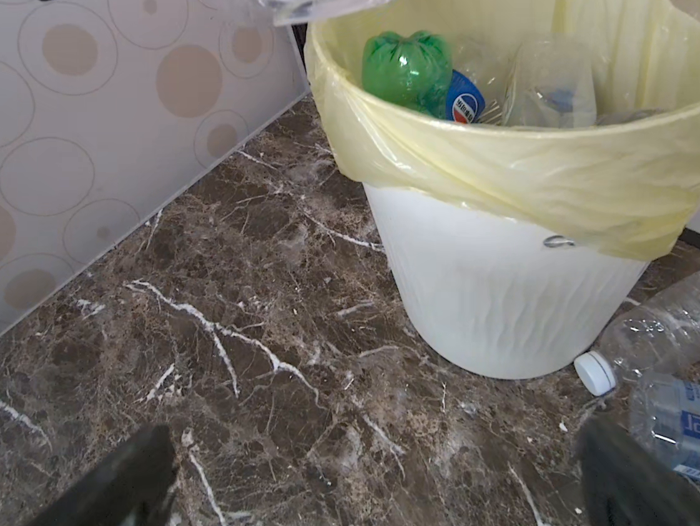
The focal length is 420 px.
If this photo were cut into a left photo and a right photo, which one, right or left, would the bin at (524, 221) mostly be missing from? left
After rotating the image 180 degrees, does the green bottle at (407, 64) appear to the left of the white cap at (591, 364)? no
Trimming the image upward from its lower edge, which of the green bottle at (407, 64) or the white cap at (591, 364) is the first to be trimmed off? the white cap
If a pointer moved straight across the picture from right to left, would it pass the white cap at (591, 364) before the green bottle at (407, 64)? yes
